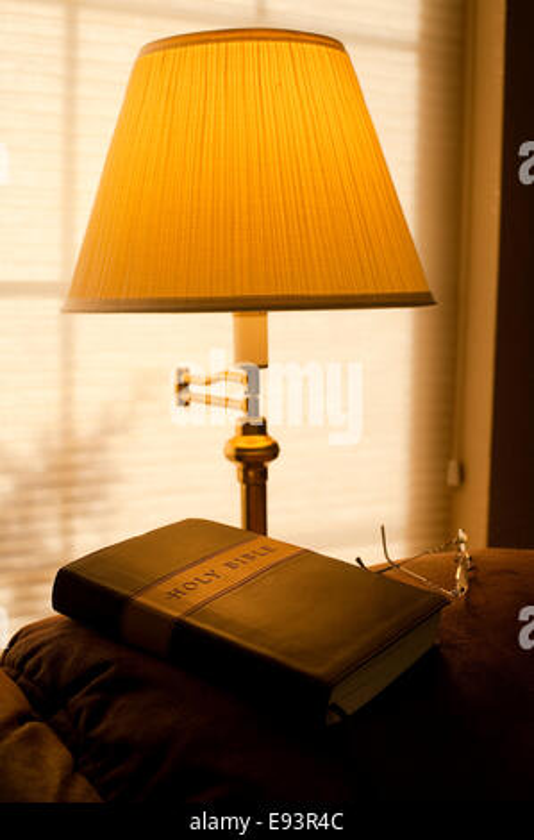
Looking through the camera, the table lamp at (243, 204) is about 89.4 centimeters away.
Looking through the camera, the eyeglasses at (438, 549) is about 108.2 centimeters away.
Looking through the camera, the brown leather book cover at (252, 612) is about 83.7 centimeters away.
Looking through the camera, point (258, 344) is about 104.5 centimeters away.
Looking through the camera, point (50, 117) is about 161.6 centimeters away.
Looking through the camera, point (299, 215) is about 89.7 centimeters away.
